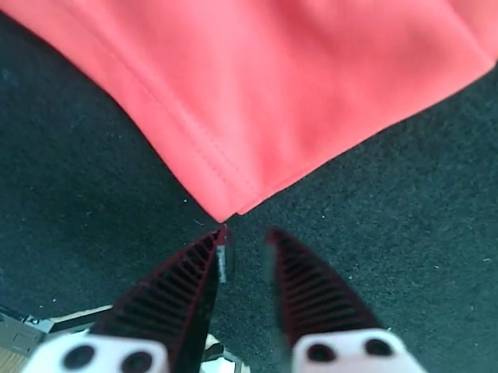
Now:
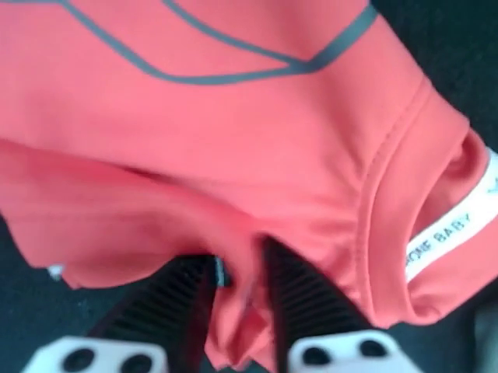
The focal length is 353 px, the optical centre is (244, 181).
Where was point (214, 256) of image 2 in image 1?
moved
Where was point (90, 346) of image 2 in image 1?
on the gripper
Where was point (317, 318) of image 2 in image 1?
on the gripper
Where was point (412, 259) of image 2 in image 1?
out of view
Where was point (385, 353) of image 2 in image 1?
on the gripper
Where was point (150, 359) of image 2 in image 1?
on the gripper
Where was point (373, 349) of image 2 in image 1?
on the gripper
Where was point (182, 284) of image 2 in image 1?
on the gripper
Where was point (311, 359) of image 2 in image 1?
on the gripper
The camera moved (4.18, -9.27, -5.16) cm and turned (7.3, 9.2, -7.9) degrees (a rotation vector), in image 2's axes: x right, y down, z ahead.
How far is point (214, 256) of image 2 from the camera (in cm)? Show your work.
Same point in image 1: it moved, so can't triangulate
Estimated depth ≈ 11.5 cm
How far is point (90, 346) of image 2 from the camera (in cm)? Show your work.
Same point in image 1: it moves with the camera, so can't triangulate
Estimated depth ≈ 7.4 cm
